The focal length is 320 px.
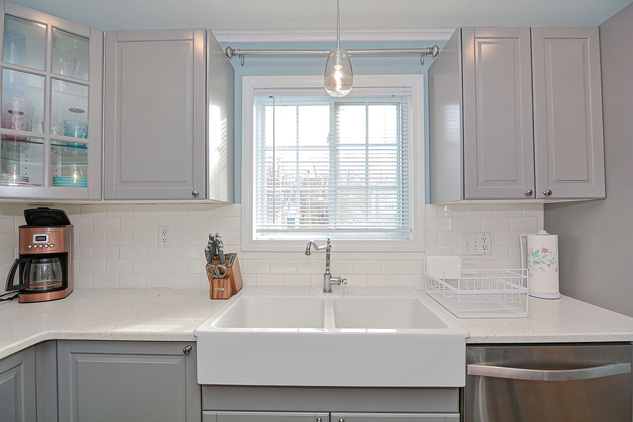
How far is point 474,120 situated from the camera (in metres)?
1.46

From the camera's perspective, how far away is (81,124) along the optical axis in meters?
1.49

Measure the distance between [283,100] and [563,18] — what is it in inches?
61.5

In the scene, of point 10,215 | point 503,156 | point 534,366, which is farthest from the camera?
point 10,215

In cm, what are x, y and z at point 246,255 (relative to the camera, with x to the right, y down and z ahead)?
(-40, 26, 184)

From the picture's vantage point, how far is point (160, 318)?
4.30 ft

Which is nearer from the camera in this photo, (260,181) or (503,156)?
(503,156)

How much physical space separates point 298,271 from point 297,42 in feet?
4.37

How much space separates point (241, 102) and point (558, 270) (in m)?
1.93

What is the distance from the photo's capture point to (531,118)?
4.76 ft

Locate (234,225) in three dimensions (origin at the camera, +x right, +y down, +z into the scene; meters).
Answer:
(-0.48, 0.08, 1.85)

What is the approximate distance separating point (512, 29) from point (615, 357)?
1409 millimetres

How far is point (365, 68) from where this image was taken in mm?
1862

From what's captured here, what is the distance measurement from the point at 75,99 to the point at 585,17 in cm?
258

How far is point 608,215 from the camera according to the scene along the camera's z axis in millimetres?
1426

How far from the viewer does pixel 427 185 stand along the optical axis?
1850 mm

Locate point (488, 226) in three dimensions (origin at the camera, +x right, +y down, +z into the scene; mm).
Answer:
(980, 90, 1817)

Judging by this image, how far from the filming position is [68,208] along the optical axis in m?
1.85

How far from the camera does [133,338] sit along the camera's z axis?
3.79 feet

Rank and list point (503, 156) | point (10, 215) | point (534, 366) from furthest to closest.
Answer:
point (10, 215) > point (503, 156) > point (534, 366)

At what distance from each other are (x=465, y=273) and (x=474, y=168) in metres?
0.67

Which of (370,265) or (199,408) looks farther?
(370,265)

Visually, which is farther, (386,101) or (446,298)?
(386,101)
